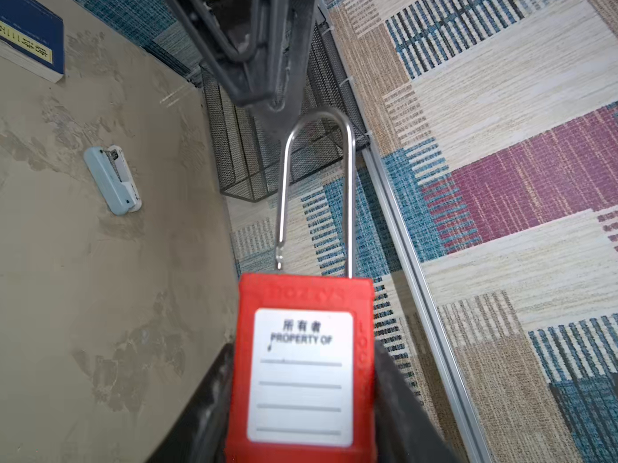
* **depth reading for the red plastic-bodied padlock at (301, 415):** 7 cm
